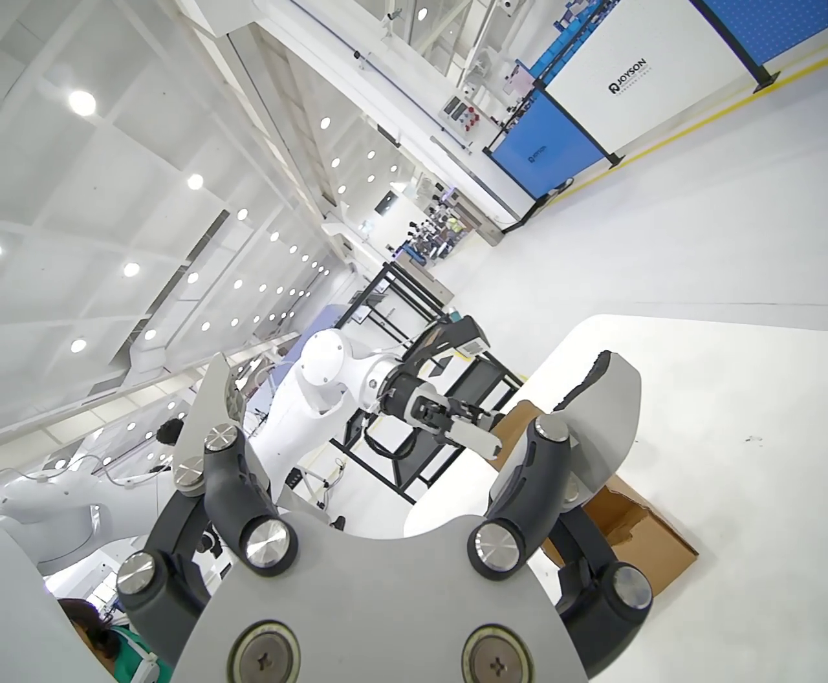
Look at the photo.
The blue board near (544, 150) is approximately 0.83 m in width.
Comparing the blue board near (544, 150) and the brown corrugated cardboard carton, the more distant object is the blue board.
